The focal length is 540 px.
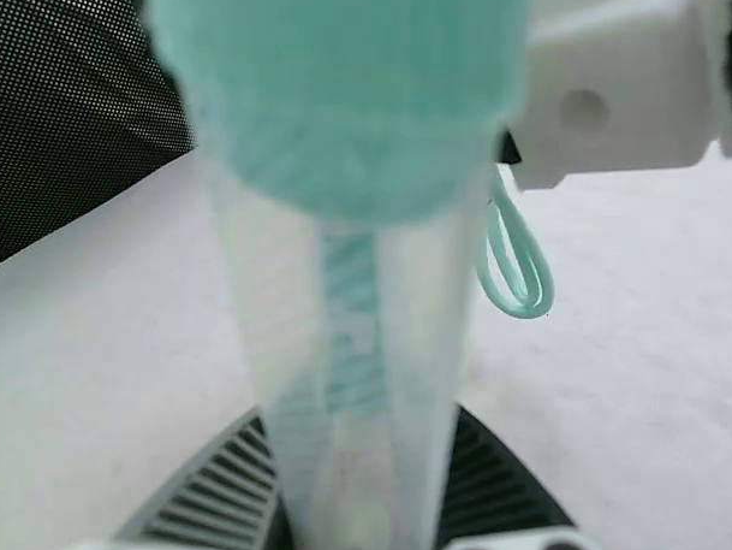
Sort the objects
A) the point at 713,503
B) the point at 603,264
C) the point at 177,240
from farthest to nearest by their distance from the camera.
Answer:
1. the point at 177,240
2. the point at 603,264
3. the point at 713,503

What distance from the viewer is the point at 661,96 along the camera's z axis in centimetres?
9.1

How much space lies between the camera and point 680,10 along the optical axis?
8.2 centimetres

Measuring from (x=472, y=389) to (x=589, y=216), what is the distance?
12.5 centimetres

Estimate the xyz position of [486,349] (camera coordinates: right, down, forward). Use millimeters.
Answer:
(60, 37, 270)

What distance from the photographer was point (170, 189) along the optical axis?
17.77 inches

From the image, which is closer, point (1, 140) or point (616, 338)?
point (616, 338)

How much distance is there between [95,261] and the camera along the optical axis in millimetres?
415

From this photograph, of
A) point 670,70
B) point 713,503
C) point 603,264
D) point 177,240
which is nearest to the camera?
point 670,70

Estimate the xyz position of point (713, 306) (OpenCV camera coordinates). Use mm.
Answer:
(161, 14, 251)

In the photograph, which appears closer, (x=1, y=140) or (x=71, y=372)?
(x=71, y=372)

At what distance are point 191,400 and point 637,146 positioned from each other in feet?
0.88

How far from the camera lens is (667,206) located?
11.64 inches

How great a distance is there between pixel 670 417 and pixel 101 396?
0.30m

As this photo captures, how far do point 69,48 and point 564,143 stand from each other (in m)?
0.51

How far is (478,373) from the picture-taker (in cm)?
26.2

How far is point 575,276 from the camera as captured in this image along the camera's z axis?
0.928ft

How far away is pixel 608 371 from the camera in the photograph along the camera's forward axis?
9.64 inches

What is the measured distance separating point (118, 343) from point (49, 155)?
273 mm

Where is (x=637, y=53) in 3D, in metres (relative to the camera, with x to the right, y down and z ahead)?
(0.044, -0.036, 0.088)

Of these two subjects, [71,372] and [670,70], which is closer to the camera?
[670,70]

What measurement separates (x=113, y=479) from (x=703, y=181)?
1.164ft

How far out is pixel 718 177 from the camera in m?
0.30
